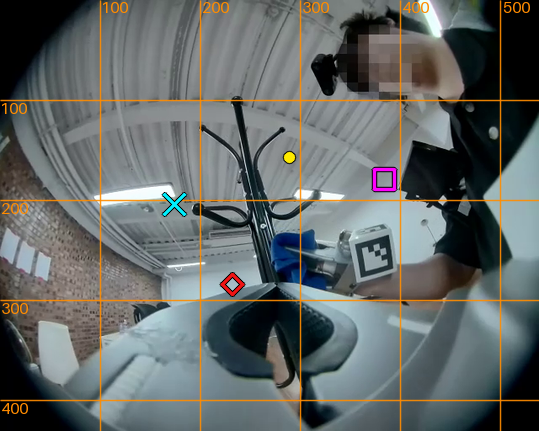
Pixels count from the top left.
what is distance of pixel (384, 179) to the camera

2.13m

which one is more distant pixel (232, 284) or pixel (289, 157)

Pixel (232, 284)

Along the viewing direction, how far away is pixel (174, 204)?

2.03m

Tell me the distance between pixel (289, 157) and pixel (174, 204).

2.31m

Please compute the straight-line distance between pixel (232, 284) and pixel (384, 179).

5.17m

